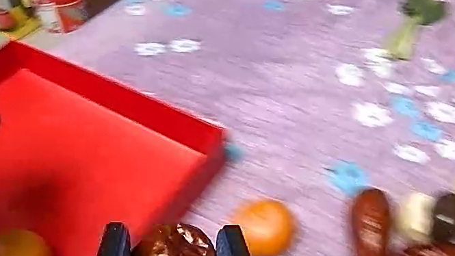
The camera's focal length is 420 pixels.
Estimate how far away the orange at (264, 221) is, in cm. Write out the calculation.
Real size ≈ 3.5 cm
Edges: (252, 200), (284, 254)
Apparent size = √((284 − 252)² + (254 − 200)²) = 63 px
Distance = focal length × real size / apparent size = 420 × 3.5 / 63 = 23.3 cm
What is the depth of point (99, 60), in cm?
40.1
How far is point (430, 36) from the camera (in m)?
0.350
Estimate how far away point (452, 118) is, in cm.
27.0
